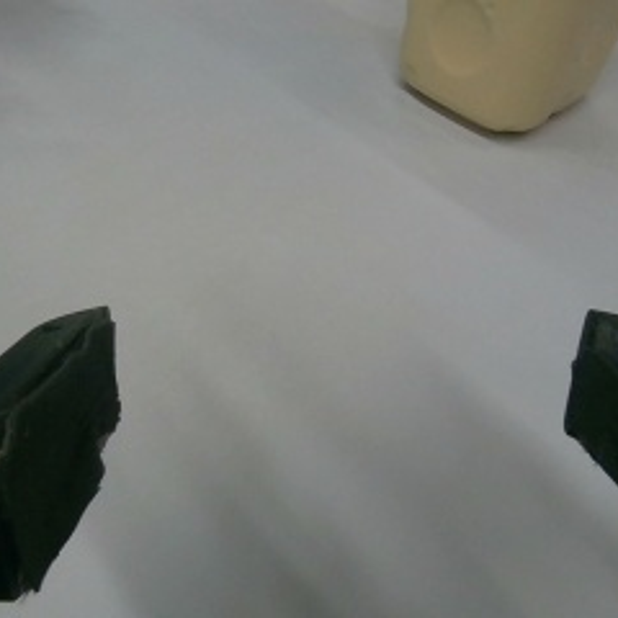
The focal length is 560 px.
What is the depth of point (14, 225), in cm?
23.0
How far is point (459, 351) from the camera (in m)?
0.19
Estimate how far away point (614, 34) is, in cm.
25.5
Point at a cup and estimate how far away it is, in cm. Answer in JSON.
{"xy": [511, 57], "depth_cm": 23.3}
